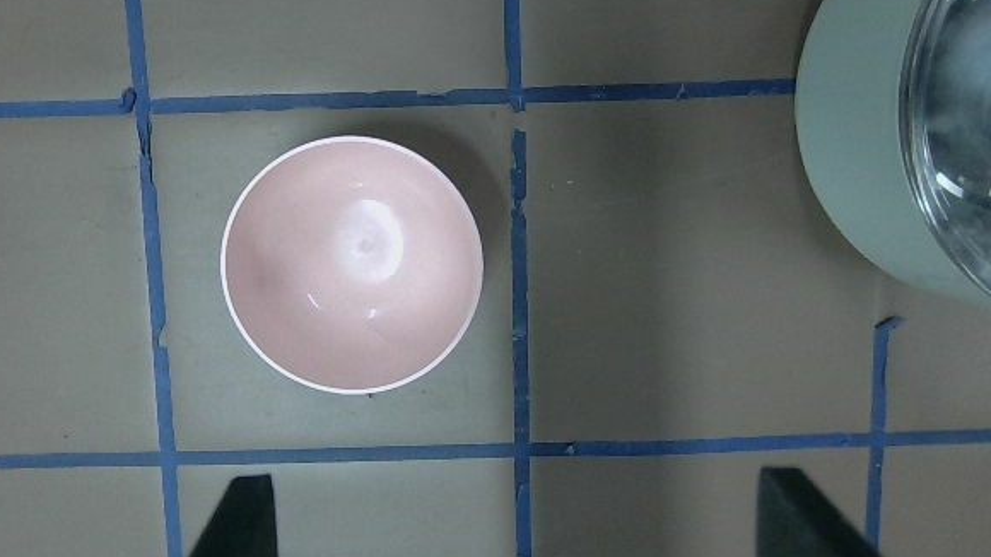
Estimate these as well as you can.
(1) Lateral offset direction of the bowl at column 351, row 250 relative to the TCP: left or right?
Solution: left
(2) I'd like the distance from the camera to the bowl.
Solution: approximately 51.3cm
